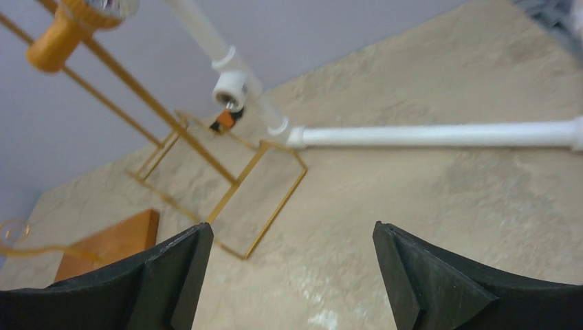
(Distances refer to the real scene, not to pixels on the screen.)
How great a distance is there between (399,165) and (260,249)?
0.684 feet

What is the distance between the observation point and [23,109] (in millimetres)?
591

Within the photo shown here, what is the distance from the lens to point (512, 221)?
0.938ft

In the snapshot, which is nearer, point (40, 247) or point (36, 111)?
point (36, 111)

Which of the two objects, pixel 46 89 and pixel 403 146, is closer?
pixel 403 146

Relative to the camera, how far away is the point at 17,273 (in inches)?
24.57

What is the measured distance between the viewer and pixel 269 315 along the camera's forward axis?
0.340 metres

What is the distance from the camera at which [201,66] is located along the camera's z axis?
0.539 meters

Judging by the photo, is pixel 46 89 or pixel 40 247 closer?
pixel 46 89

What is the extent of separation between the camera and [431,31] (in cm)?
47.2

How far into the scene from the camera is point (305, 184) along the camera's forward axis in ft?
1.372

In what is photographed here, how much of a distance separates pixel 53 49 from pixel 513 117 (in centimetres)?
43.8

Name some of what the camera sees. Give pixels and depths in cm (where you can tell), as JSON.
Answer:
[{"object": "gold wire rack", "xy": [234, 186]}, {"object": "white pipe", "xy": [440, 133], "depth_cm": 34.6}]

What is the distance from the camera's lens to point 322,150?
438mm

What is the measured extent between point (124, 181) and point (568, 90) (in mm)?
746

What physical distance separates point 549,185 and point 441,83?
0.615ft

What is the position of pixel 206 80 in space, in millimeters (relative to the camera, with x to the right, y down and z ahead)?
(-171, -165, 563)

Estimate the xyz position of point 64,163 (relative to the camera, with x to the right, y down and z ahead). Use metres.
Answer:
(-0.563, -0.012, 0.716)
